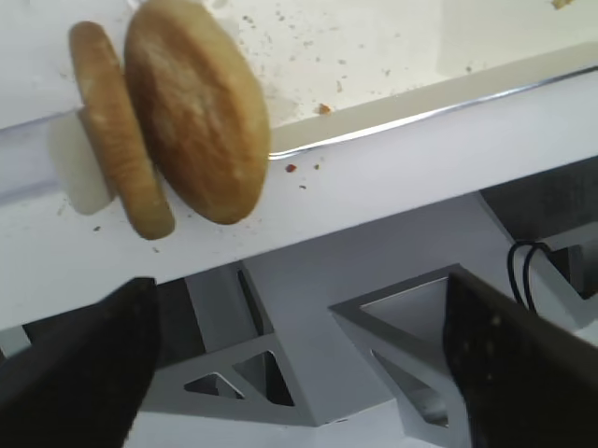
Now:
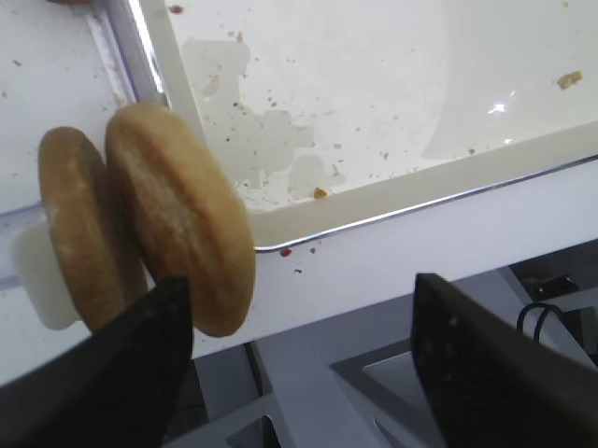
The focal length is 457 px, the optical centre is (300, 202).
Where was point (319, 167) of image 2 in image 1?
[323, 83]
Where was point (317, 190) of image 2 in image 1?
[321, 106]
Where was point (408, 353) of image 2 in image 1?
[404, 293]
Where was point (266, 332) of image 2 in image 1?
[274, 246]
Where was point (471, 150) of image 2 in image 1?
[468, 69]
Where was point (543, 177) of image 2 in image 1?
[535, 98]
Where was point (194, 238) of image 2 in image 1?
[215, 116]
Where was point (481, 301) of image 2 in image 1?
[475, 246]
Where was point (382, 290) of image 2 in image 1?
[382, 207]
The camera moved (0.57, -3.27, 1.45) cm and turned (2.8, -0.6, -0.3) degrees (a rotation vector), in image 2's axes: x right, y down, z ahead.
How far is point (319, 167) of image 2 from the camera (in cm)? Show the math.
Match in image 1: (323, 83)
Lens distortion: small
Corrected for the turn = (323, 83) rotated by (-2.8, 0.6, 0.3) degrees = (328, 107)
Shift in y = 107 − 167 = -60 px
Pixels from centre = 107 − 202 = -95 px
Depth = (focal length × move down − pixels from centre × move ahead) / shift = (457 × (-3.27) − (-95) × 1.45) / (-60) = (-1494.39 − (-137.75)) / (-60) = -1356.64 / (-60) = 22.6 cm
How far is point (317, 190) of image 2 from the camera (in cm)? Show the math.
Match in image 1: (321, 106)
Lens distortion: small
Corrected for the turn = (321, 106) rotated by (-2.8, 0.6, 0.3) degrees = (326, 129)
Shift in y = 129 − 190 = -61 px
Pixels from centre = 129 − 202 = -73 px
Depth = (focal length × move down − pixels from centre × move ahead) / shift = (457 × (-3.27) − (-73) × 1.45) / (-61) = (-1494.39 − (-105.85)) / (-61) = -1388.54 / (-61) = 22.8 cm
